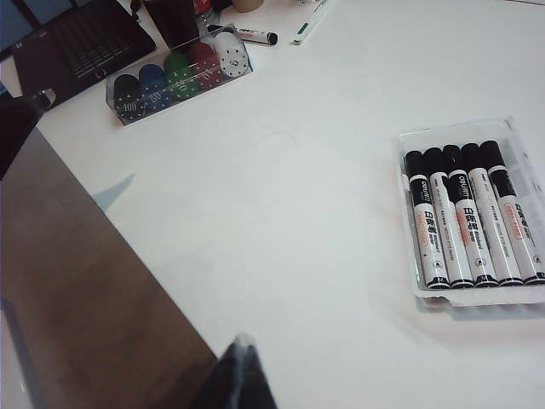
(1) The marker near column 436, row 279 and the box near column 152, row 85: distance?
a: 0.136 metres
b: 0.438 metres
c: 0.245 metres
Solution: b: 0.438 metres
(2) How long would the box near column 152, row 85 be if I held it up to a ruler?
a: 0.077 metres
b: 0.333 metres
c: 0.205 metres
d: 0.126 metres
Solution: c: 0.205 metres
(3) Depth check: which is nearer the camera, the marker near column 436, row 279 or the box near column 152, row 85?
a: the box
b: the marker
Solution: b: the marker
